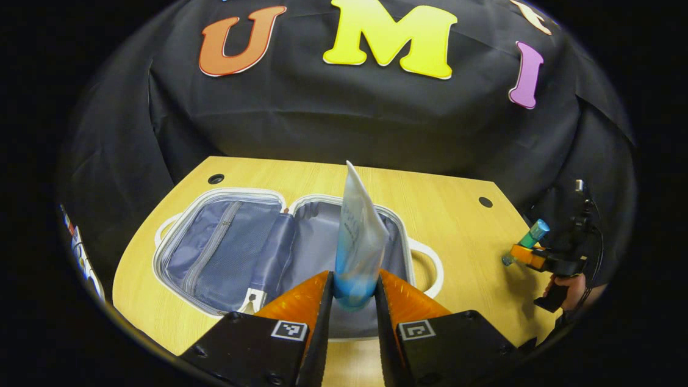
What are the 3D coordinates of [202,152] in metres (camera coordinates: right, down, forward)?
(-0.531, -0.166, 0.571)

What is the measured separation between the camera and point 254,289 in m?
0.196

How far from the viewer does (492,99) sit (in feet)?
1.260

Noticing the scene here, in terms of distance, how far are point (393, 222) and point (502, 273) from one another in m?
0.297

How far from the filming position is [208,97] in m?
0.433

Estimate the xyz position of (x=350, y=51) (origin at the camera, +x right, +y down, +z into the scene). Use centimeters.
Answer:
(0.8, -39.2, 35.7)

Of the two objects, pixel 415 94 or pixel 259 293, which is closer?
pixel 259 293

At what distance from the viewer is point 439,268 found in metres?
0.278

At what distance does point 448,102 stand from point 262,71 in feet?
1.688

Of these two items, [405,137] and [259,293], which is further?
[405,137]

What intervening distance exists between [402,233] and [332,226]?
0.432 feet

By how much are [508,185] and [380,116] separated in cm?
61.7

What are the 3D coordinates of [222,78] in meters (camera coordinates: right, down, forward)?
(-0.372, -0.383, 0.398)

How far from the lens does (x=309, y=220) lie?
364 mm

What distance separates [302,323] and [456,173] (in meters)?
0.670

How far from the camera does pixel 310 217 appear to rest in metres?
0.369

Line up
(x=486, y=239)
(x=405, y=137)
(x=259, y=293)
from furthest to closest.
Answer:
(x=405, y=137), (x=486, y=239), (x=259, y=293)

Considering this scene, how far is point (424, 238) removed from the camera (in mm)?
374

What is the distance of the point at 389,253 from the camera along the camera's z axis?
31.3cm

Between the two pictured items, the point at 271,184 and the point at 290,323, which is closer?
the point at 290,323

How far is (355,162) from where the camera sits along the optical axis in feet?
1.896

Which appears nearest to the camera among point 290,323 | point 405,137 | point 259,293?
point 290,323

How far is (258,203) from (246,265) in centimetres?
14.8
